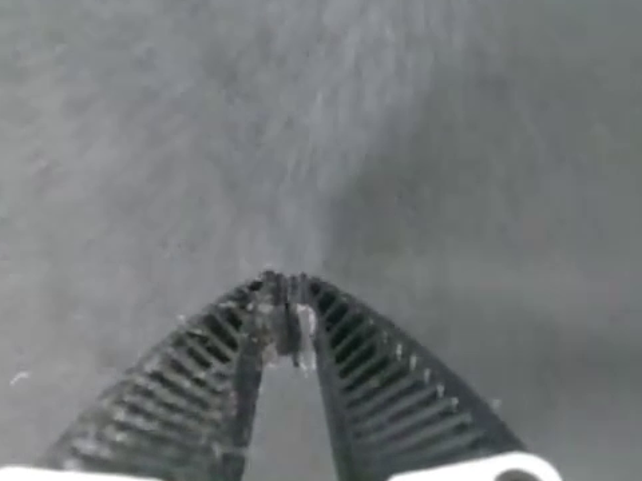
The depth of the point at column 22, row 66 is 12.4 centimeters.
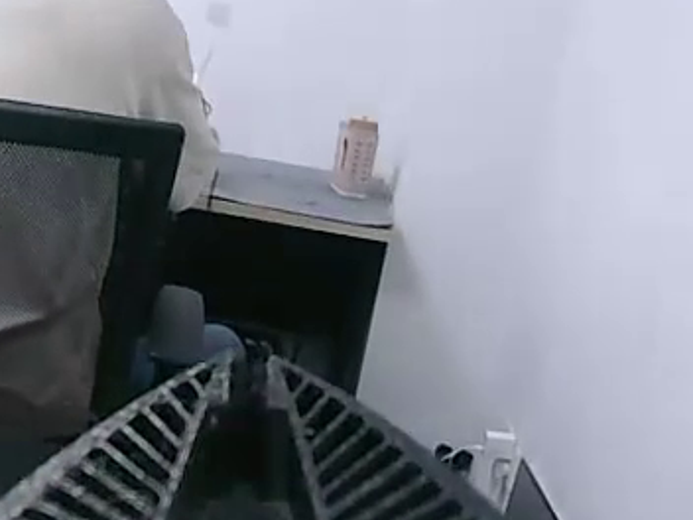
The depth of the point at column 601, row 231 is 131.8 centimeters.
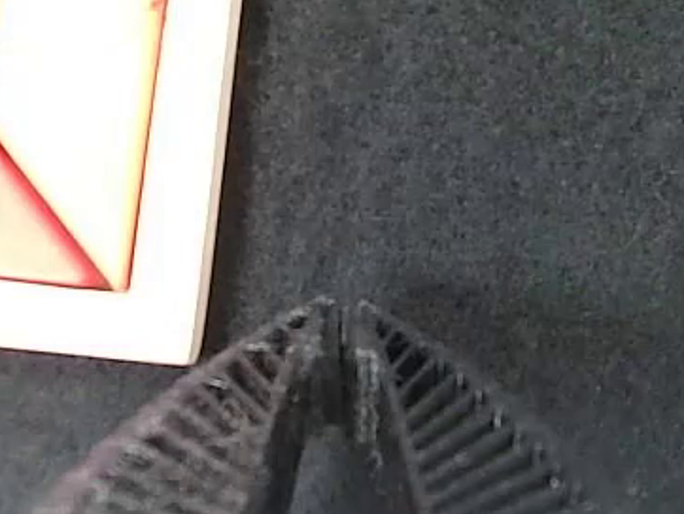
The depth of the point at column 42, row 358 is 13.8 centimeters.
